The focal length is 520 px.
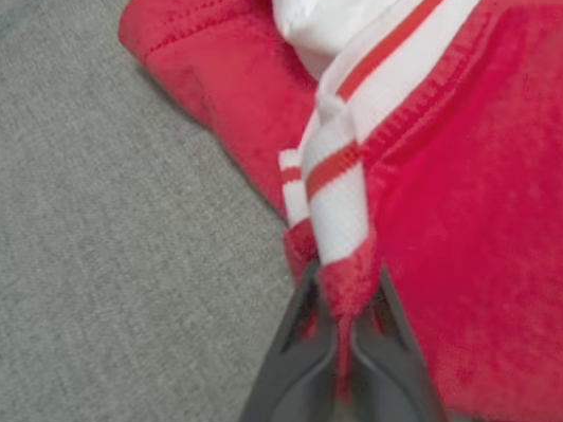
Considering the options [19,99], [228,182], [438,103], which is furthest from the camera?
[19,99]

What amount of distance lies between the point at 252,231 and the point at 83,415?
4.7 cm

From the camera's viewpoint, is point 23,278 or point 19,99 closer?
point 23,278

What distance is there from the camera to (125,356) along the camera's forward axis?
0.351ft

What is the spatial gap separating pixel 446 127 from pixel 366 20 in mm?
29

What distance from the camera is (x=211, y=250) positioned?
116mm

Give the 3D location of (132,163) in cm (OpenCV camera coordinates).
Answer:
(-3.6, -1.2, 13.1)

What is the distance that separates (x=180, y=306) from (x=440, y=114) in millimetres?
66

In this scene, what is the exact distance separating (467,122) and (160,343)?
77mm

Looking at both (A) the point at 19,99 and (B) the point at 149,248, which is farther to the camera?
(A) the point at 19,99

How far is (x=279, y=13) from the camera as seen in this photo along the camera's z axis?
0.12 metres

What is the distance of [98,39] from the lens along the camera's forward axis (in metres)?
0.16

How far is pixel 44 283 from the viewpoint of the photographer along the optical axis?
11.7cm

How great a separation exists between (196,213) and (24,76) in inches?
2.87

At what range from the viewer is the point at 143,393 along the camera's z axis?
0.337ft

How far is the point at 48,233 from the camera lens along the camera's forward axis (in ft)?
0.41

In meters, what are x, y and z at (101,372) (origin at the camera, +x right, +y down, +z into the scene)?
(-0.034, 0.031, 0.106)

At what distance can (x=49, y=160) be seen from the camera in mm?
135

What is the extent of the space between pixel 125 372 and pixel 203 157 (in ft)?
0.17

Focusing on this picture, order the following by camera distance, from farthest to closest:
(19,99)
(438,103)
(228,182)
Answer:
(19,99) → (228,182) → (438,103)

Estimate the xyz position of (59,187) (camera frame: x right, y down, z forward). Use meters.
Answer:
(-0.052, -0.006, 0.131)

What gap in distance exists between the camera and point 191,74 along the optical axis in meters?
0.13

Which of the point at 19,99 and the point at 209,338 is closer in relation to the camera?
the point at 209,338
